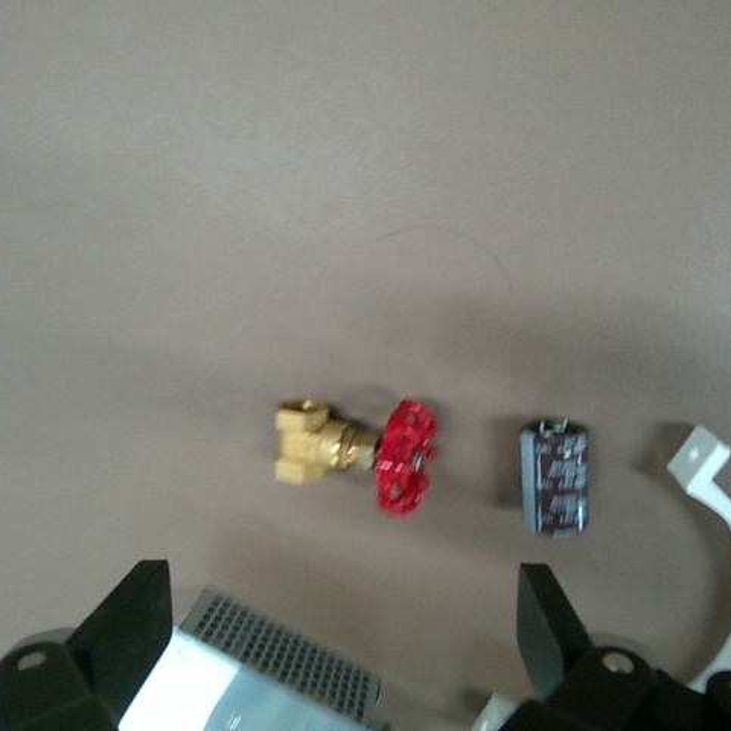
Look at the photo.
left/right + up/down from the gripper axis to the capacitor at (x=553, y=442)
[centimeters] right by 8.5 cm, then up by 2.4 cm
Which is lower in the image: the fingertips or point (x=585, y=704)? point (x=585, y=704)
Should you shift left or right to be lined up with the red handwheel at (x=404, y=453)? right
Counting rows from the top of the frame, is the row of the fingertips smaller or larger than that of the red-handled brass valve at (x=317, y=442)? larger
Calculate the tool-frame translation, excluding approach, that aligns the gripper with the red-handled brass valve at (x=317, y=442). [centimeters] left by 1.9 cm, then up by 2.1 cm
